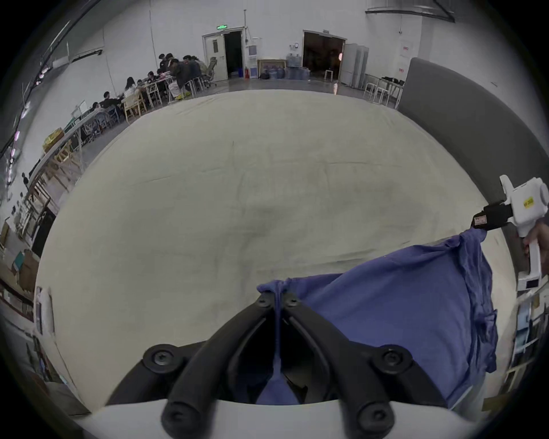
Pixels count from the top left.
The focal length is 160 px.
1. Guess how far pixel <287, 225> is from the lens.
Around 242 mm.
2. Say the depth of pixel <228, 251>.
Estimated at 217 mm.
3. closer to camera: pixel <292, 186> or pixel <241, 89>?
Pixel <292, 186> is closest.
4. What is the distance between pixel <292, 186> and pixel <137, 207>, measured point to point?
I'd say 325 mm.
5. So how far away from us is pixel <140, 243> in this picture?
Somewhere near 218 mm.
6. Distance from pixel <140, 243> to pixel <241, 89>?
It's about 4489 mm.
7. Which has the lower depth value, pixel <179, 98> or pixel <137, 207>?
Pixel <137, 207> is closest.
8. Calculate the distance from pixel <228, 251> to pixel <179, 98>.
The distance is about 4802 mm.
